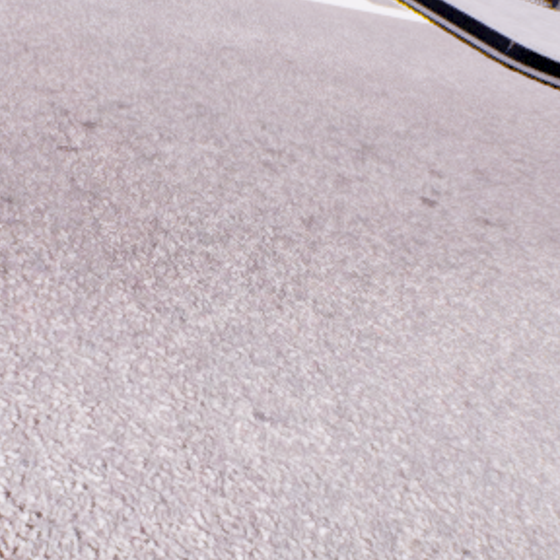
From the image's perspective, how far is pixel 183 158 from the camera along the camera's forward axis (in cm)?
453

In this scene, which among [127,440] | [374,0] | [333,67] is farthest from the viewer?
[374,0]

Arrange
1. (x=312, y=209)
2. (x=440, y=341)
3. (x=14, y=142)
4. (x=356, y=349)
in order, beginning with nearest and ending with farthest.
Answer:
(x=356, y=349) < (x=440, y=341) < (x=14, y=142) < (x=312, y=209)

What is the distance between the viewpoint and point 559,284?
4701 mm

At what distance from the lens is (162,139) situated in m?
4.68

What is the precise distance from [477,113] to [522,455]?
554 centimetres

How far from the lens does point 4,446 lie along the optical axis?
7.00 ft

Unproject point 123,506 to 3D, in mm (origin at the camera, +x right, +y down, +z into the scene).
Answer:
(-563, 815, 2090)

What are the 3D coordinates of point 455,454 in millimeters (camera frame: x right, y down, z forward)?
(801, 820, 2884)

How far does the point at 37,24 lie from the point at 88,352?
435cm

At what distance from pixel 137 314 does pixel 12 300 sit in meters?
0.58

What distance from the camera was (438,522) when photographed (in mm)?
2508

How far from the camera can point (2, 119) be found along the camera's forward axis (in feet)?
13.7

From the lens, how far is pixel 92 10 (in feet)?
21.9

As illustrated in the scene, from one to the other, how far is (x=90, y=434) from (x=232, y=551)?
2.33ft

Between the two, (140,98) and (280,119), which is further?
(280,119)

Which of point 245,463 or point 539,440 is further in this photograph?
point 539,440

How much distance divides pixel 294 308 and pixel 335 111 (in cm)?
340

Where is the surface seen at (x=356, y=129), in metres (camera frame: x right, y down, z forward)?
(0.67, -1.33, 6.11)

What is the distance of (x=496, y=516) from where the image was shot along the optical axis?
2642 mm

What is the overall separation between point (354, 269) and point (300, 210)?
670 mm

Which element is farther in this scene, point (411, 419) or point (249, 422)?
point (411, 419)

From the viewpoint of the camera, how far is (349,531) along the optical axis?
7.62 feet
